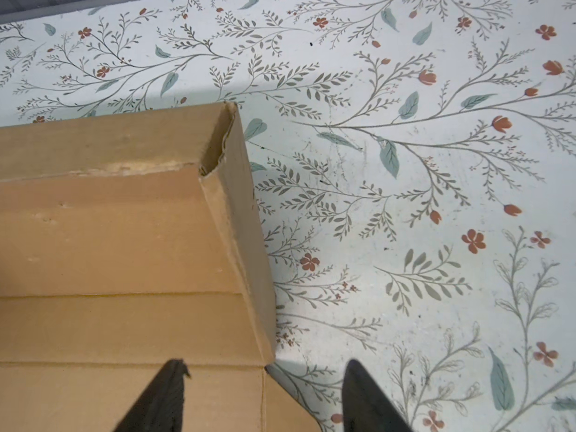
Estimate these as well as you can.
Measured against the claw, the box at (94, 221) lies left.
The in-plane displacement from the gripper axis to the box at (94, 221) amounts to 4.3 inches to the left and 0.8 inches down.
